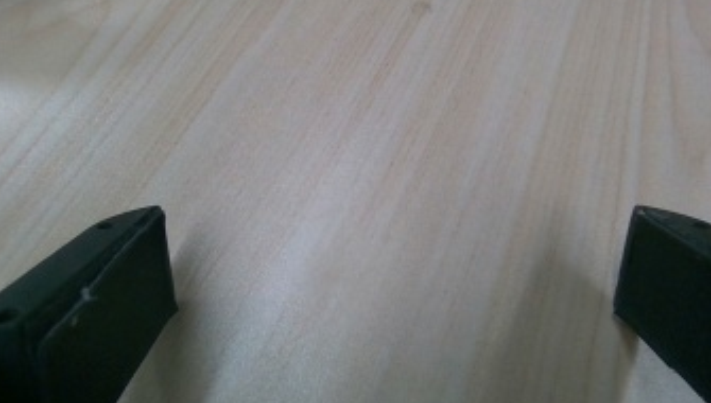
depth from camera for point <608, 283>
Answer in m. about 0.104 m
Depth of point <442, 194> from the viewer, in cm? about 11.2 cm
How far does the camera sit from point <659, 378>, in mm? about 95 mm
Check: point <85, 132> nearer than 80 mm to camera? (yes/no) no
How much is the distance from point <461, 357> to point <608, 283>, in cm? about 3.8 cm
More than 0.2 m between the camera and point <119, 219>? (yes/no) no
